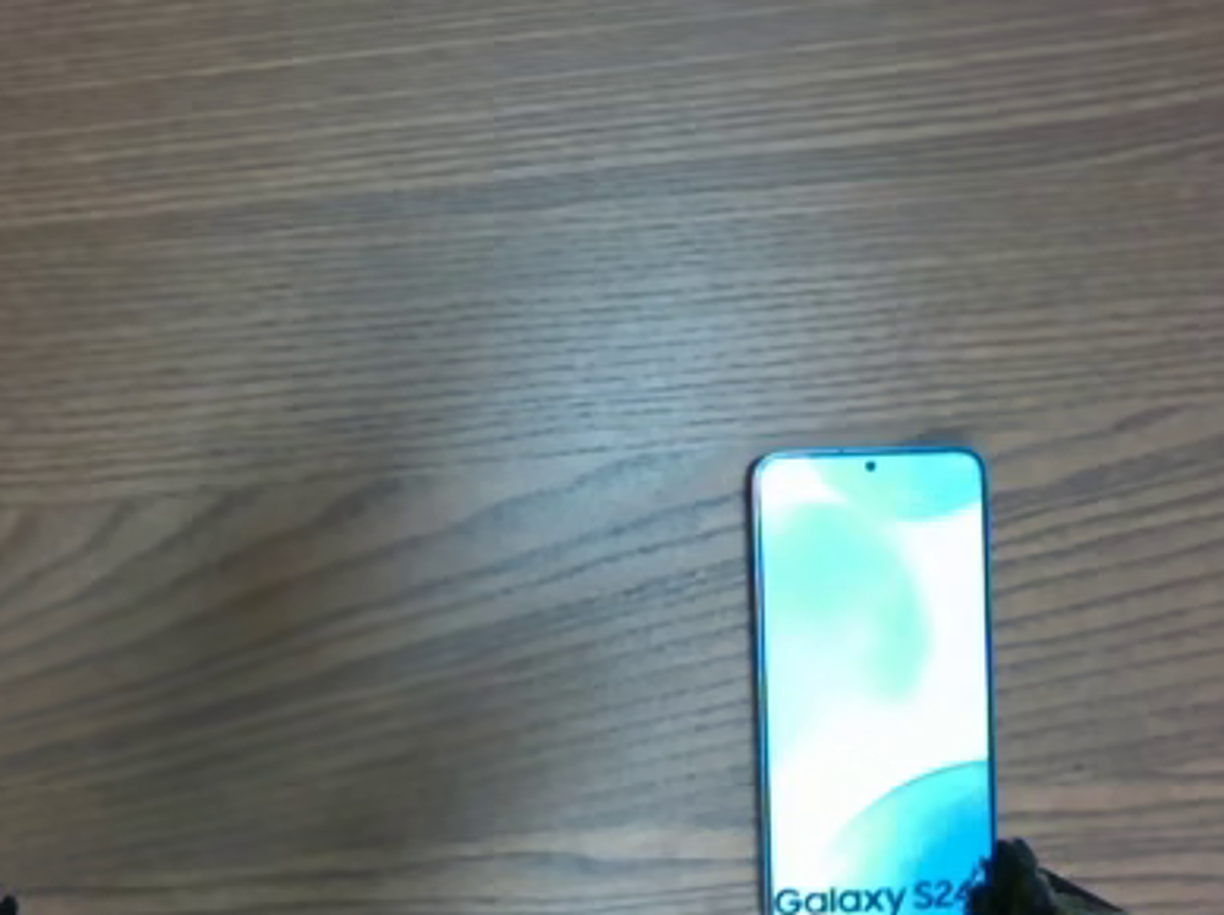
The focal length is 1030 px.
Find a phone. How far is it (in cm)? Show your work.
Location: (866, 514)
Endpoints: (761, 698), (991, 691)
Size in the image = √((991 − 761)² + (698 − 691)²) = 230 px
Actual size ≈ 7.4 cm
Depth = focal length × actual size / size in the image = 1030 × 7.4 / 230 = 33.1 cm
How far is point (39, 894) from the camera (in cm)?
32.8
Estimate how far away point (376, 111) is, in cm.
32.6
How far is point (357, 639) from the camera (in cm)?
32.9
